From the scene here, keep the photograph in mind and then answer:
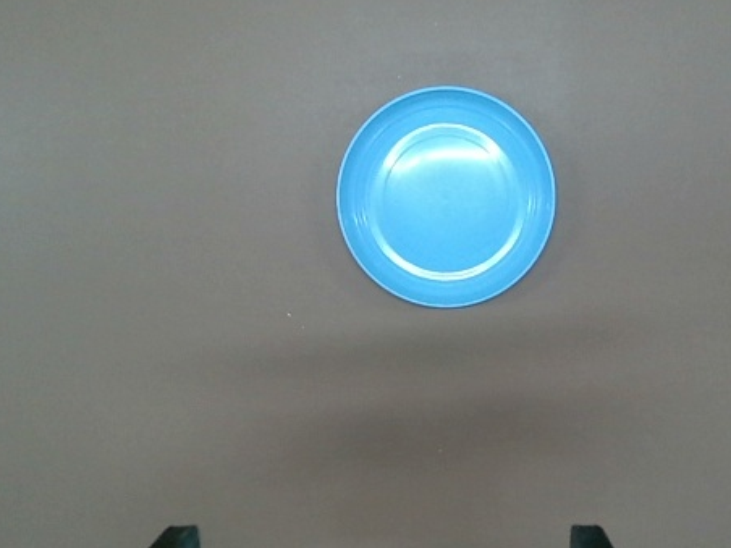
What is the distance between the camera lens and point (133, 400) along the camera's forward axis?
25.56 inches

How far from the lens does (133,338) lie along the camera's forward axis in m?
0.642

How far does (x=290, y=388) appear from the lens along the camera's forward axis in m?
0.628

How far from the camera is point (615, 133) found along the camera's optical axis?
1.849 feet

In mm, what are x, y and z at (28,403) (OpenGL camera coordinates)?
(-340, -132, -663)

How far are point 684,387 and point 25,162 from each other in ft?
2.207

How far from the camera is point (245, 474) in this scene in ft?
2.115

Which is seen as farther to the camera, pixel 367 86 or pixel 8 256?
pixel 8 256

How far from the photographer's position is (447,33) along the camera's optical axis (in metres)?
0.572

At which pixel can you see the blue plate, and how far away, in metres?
[447, 198], 0.581 metres

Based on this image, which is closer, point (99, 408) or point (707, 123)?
point (707, 123)

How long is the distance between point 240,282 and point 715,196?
1.505ft

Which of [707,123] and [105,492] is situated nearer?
[707,123]

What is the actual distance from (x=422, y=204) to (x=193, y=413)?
31.1 centimetres

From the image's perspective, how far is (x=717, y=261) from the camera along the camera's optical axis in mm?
565

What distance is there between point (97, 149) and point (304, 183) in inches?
7.84

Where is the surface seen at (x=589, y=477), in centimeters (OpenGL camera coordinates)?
(22.5, -20.5, -60.2)

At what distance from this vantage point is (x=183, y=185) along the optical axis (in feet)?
2.025
